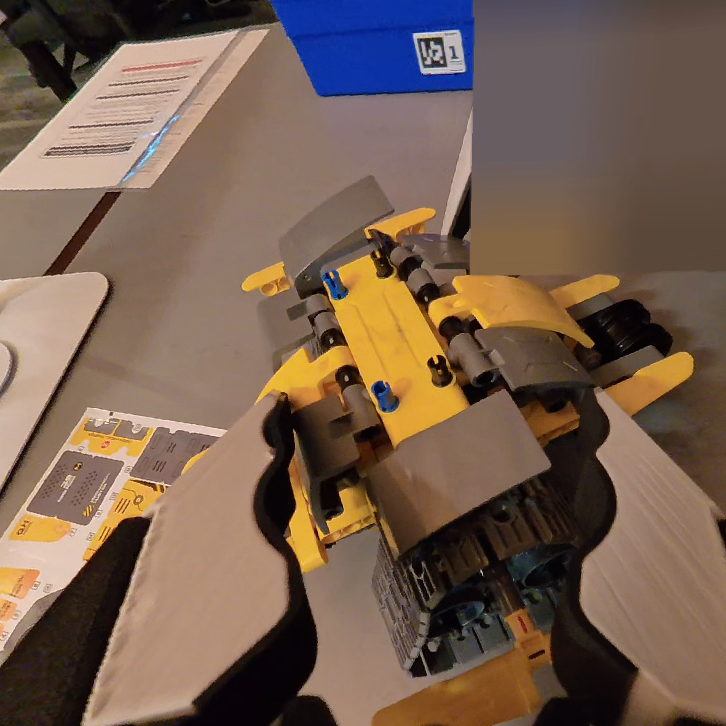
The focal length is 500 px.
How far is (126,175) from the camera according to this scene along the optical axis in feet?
1.82

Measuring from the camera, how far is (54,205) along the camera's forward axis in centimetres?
56.1

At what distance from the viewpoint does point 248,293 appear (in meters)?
0.39

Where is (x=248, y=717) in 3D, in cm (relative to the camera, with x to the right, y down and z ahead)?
(-1.5, 4.7, 6.1)

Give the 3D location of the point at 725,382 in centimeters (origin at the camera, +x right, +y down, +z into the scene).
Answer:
(18.5, 1.1, 22.7)

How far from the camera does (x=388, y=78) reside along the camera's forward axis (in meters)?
0.49

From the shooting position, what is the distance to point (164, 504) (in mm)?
96

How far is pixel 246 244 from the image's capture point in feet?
1.40

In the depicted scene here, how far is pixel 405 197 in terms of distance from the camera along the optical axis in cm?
40.4

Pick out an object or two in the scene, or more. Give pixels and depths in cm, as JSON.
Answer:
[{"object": "sticker sheet", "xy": [63, 508], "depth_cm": 31.9}]

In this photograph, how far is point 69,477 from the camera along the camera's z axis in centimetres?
33.4

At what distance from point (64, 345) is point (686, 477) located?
0.43m
